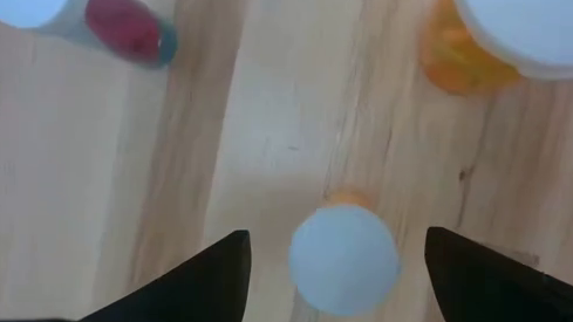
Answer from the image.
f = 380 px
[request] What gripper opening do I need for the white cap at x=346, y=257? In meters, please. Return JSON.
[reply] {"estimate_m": 0.027}
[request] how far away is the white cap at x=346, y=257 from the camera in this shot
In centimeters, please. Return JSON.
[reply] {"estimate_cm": 9.2}
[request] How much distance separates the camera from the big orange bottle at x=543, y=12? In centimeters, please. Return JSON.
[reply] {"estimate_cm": 7.6}
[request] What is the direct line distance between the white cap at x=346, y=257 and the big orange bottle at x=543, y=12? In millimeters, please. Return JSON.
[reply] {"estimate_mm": 67}
